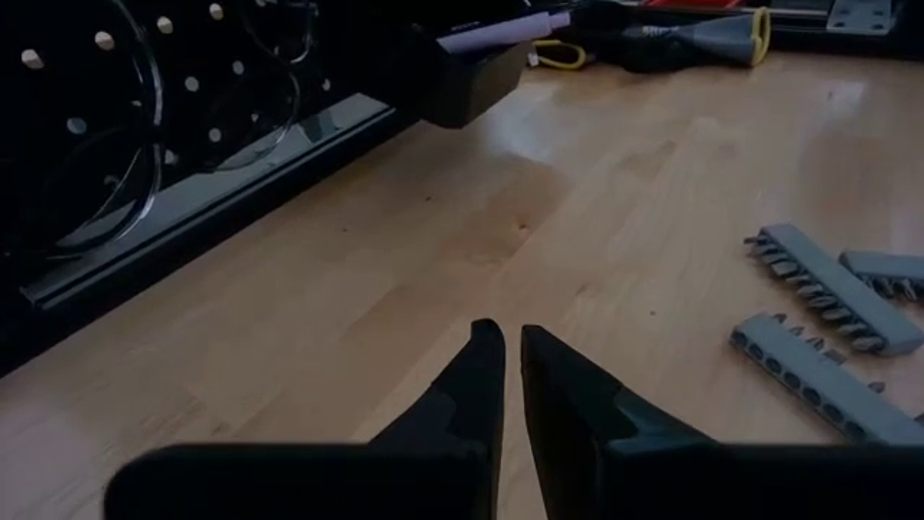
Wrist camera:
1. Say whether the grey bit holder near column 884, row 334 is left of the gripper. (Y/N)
N.
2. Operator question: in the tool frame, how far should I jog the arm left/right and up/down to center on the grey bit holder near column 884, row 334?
16.5 centimetres right / 3.8 centimetres down.
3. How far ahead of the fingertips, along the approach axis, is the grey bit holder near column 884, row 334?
7.6 centimetres.
